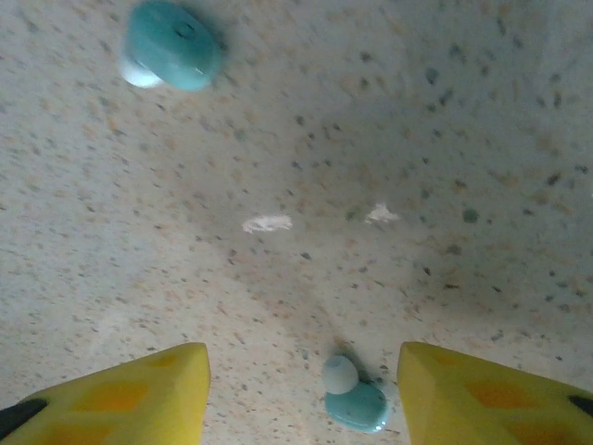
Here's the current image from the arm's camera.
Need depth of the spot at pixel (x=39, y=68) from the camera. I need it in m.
Approximately 0.110m
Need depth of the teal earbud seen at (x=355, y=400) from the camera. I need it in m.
Approximately 0.120m
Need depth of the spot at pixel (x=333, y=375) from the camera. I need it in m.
Approximately 0.121m
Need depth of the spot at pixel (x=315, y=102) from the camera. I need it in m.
Approximately 0.086m
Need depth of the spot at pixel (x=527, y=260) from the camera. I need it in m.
Approximately 0.086m
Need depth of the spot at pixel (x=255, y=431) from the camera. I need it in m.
Approximately 0.170m
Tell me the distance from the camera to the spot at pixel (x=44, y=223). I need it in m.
Approximately 0.149m
